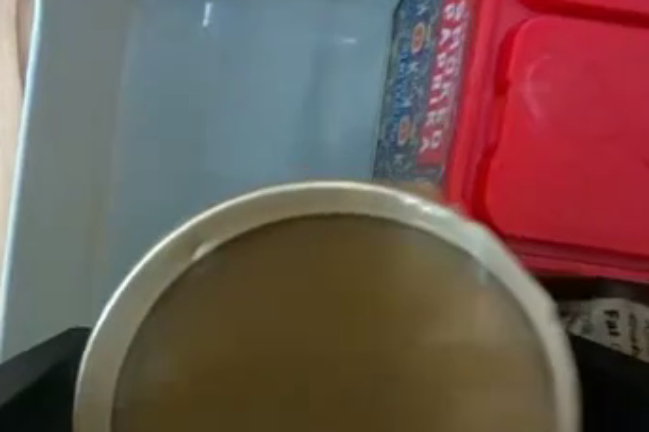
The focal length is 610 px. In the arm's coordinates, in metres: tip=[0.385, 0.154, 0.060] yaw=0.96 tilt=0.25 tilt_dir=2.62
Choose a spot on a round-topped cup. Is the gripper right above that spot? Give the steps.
Round-topped cup: pixel (325, 391)
Going straight down, the gripper lands at: (311, 349)
Error right in the picture ≈ 0.000 m
Error up in the picture ≈ 0.003 m
Picture right, in the arm's axes = (cos(yaw), sin(yaw)) = (cos(0.96), sin(0.96)) = (0.574, 0.819)
Picture up, in the arm's axes = (-sin(yaw), cos(yaw)) = (-0.819, 0.574)
Move = error right × picture right + error up × picture up = 0.000 × (0.574, 0.819) + 0.003 × (-0.819, 0.574) = (-0.002, 0.002) m
Goal = tip + move = (0.385, 0.154) + (-0.002, 0.002) = (0.383, 0.156) m
Length of the move = √((-0.002)² + 0.002²) = 0.003 m
Lined up (within 0.02 m)? 0.003 < 0.02, so yes
